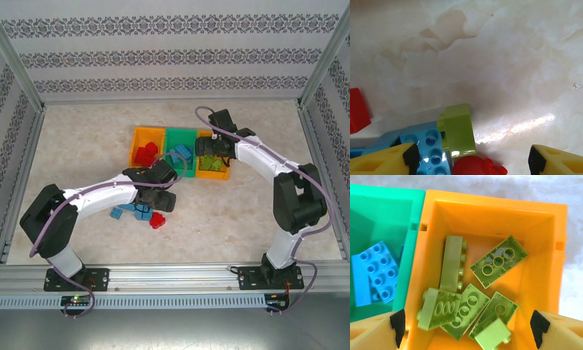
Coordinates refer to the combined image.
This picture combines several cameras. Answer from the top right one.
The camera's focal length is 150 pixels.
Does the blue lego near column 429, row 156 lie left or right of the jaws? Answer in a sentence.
With respect to the fingers, the blue lego near column 429, row 156 is located on the left.
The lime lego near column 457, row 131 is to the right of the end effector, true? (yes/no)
No.
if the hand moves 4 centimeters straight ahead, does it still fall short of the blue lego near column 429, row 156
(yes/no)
No.
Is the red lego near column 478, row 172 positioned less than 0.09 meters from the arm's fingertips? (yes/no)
Yes.
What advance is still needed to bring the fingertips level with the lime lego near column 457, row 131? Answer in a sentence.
The forward distance from the fingertips along the tool axis to the lime lego near column 457, row 131 is 16 millimeters.
